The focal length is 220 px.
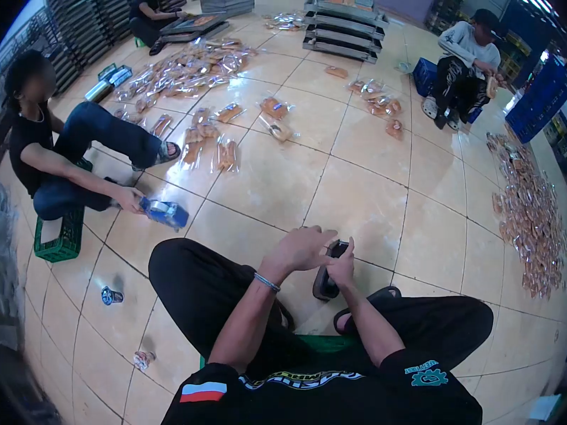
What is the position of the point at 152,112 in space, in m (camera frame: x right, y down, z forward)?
(-0.795, -0.595, 1.031)

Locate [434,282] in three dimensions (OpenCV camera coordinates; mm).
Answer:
(649, 309, 741)

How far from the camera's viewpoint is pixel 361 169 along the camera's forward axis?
911 millimetres

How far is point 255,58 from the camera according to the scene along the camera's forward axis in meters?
1.250

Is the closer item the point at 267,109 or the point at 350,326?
the point at 350,326

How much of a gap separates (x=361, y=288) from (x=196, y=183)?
0.774m

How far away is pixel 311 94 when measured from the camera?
1.094 metres

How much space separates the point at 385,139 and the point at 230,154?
0.766m

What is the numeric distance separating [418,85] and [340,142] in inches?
40.33

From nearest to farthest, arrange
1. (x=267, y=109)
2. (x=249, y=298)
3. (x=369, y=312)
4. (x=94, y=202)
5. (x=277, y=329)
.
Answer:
(x=249, y=298)
(x=369, y=312)
(x=277, y=329)
(x=94, y=202)
(x=267, y=109)

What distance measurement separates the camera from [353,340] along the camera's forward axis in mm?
566

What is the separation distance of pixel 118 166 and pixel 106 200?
217 millimetres

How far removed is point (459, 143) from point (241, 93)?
4.678 ft

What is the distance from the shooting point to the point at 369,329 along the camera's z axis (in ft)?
1.317

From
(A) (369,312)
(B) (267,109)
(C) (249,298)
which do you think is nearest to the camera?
(C) (249,298)

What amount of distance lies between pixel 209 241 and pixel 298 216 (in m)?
0.350

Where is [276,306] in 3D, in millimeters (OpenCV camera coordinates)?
(-22, 274, 591)

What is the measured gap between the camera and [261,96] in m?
1.072

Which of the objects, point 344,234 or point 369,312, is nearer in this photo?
point 369,312

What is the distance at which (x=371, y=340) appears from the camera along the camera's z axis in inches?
14.90

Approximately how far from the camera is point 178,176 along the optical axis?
0.872 m

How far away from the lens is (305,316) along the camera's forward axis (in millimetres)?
682

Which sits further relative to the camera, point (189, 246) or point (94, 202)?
point (94, 202)
